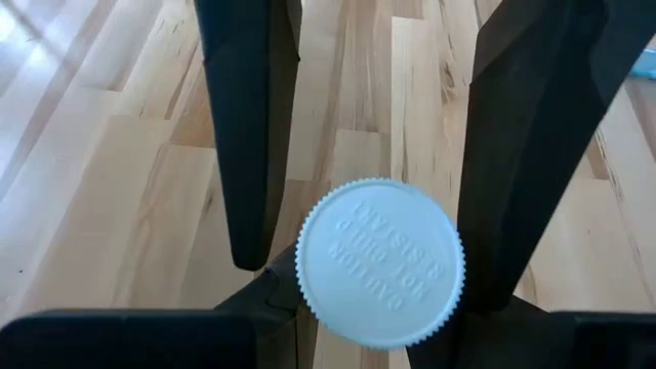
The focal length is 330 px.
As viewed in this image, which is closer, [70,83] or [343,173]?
[343,173]

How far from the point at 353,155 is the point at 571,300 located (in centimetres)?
17.9

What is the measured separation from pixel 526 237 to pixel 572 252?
22.3 cm

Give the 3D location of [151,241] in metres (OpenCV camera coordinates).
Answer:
(-0.119, 0.036, 0.219)

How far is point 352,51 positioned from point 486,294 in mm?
283

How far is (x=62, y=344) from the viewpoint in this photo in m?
0.03

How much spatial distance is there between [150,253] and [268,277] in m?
0.18

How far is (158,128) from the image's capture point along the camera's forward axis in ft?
0.84

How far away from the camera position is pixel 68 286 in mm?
203

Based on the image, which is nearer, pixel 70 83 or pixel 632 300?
pixel 632 300

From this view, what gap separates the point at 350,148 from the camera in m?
0.26

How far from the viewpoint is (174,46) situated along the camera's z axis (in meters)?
0.29

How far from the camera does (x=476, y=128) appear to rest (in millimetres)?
68

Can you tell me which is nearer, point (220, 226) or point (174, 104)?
point (220, 226)

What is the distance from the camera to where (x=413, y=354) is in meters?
0.08

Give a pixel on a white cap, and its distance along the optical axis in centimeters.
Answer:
[379, 260], 5.9 centimeters

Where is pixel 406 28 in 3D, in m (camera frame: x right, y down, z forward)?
(0.075, -0.156, 0.324)

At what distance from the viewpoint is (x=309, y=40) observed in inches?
12.13
